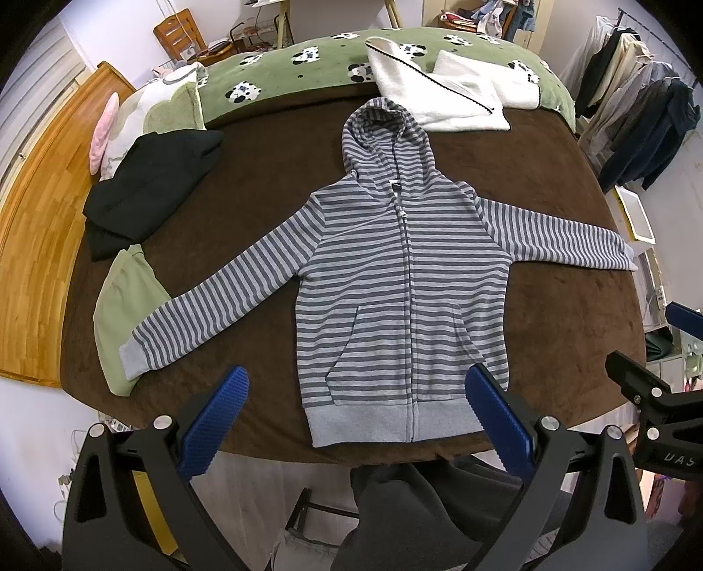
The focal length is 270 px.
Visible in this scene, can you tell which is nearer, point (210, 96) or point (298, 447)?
point (298, 447)

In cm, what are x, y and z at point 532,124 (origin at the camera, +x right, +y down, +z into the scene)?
(59.2, -54.7, 61.3)

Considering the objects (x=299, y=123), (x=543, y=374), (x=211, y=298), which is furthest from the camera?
(x=299, y=123)

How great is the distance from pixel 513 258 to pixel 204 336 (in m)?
0.665

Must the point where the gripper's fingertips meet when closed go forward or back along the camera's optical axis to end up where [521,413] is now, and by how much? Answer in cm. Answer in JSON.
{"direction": "back", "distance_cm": 6.1}

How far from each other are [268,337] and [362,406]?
8.56 inches

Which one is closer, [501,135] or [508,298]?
[508,298]

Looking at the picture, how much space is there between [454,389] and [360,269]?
0.919ft

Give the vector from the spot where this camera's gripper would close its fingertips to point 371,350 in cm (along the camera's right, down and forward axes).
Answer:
(3.3, 7.0, 32.9)

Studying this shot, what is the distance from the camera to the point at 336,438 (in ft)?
1.321

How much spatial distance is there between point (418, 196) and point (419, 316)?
0.269m

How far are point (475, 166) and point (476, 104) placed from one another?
0.767 ft

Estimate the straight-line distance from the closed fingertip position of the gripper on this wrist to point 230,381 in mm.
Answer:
60

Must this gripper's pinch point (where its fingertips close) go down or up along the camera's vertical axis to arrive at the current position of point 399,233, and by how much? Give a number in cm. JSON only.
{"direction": "up", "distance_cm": 15.0}

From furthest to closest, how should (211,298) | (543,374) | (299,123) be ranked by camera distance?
1. (299,123)
2. (211,298)
3. (543,374)

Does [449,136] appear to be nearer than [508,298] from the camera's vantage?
No

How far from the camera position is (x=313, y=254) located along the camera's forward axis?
0.533m

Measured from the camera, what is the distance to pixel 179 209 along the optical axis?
0.638 m

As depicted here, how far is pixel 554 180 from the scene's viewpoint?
55.4cm

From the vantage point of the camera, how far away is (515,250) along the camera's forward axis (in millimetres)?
492

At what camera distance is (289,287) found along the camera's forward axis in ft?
1.720

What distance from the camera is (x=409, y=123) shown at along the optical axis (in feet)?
1.931

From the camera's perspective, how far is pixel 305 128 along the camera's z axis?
2.202 feet

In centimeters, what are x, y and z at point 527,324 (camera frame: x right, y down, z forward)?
(34.6, 6.8, 45.2)

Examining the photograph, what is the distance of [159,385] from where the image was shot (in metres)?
0.480

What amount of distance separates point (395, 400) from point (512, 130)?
816mm

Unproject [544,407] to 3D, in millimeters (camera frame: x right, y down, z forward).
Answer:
(377, 230, 394)
